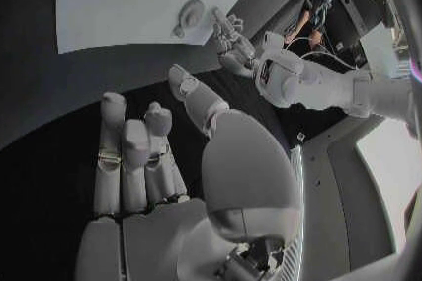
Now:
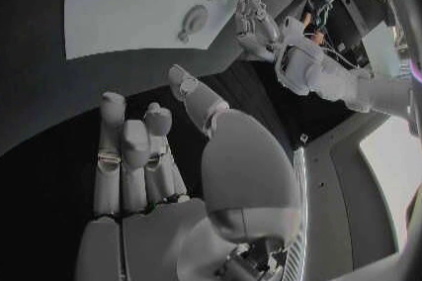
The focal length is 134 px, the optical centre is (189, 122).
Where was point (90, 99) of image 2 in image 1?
[85, 95]
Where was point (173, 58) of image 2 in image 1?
[169, 53]
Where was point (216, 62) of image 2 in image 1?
[214, 59]
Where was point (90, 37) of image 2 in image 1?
[82, 31]
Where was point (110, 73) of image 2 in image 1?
[104, 68]
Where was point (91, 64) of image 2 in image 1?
[84, 59]
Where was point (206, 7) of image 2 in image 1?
[202, 1]
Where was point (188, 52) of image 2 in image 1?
[184, 48]
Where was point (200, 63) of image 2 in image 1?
[197, 59]
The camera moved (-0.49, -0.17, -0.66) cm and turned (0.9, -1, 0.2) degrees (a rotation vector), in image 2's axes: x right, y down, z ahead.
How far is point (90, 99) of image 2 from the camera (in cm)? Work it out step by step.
Match in image 1: (85, 95)
Lens distortion: too large to triangulate
Depth ≈ 25.0 cm
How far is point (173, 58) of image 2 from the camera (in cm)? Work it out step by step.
Match in image 1: (169, 53)
Lens distortion: too large to triangulate
Depth ≈ 36.0 cm
